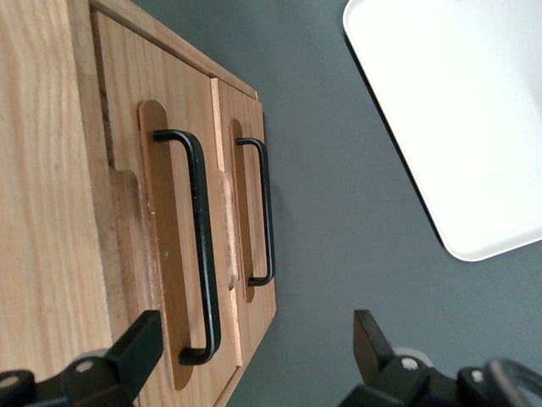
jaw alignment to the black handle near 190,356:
left: 5.1 cm; down: 6.6 cm
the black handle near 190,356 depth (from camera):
23.3 cm
